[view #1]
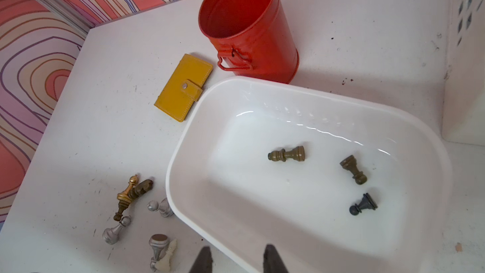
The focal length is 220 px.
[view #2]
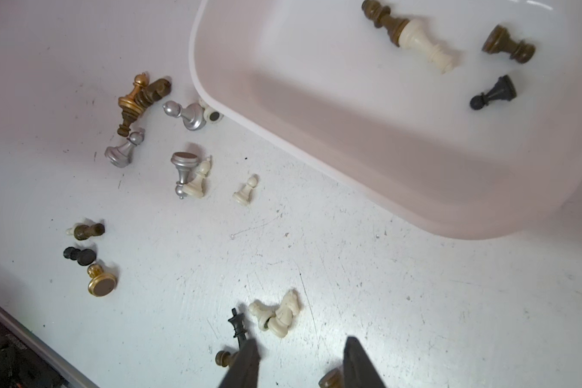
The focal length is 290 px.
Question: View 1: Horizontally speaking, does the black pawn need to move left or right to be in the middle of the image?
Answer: left

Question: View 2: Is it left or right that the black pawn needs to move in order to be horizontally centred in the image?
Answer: left

